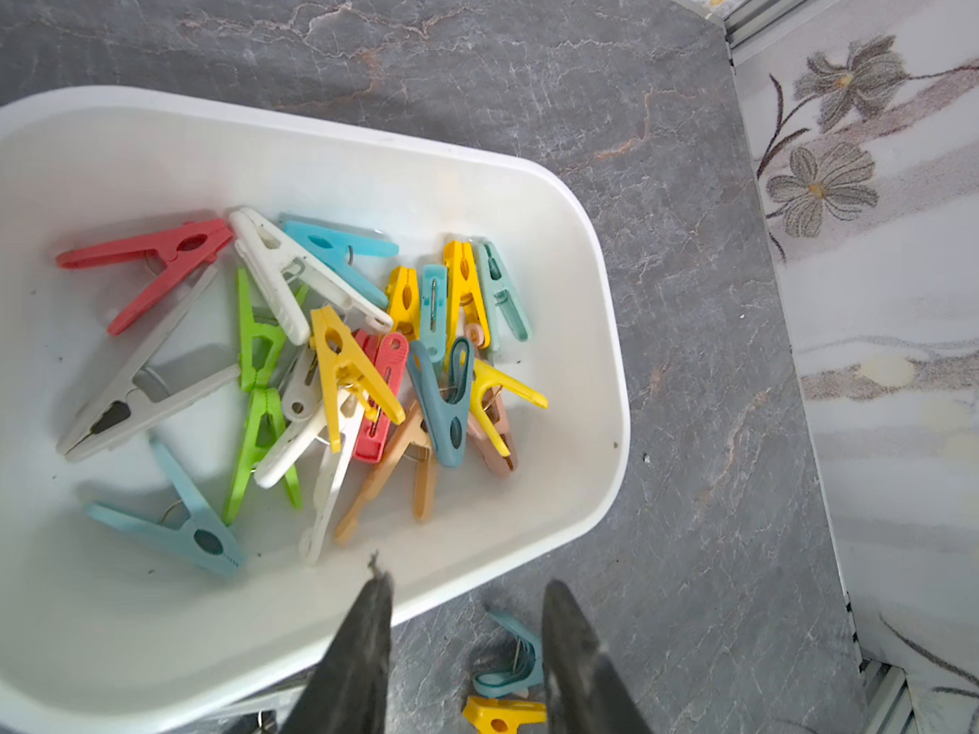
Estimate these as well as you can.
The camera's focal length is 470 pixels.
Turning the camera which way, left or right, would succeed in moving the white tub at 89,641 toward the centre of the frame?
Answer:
left
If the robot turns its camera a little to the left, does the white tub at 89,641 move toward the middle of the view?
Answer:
yes
